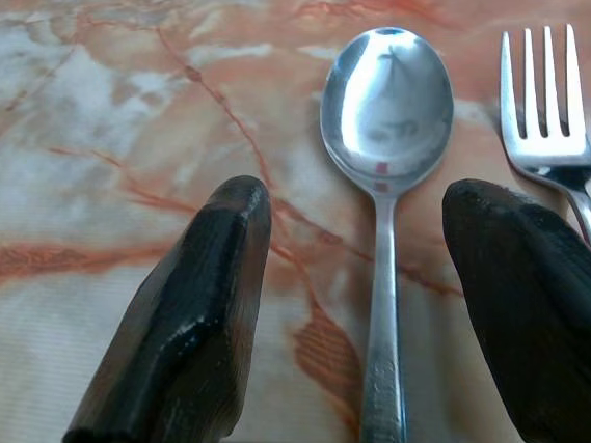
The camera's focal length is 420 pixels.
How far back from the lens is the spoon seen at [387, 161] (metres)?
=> 0.121 metres
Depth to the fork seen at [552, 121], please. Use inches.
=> 4.9 inches
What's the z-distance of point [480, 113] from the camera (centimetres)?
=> 13.3 centimetres
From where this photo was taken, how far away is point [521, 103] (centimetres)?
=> 13.2 centimetres
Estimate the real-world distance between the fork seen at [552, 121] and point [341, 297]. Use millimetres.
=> 82 millimetres
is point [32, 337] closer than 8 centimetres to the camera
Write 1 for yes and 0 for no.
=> 0
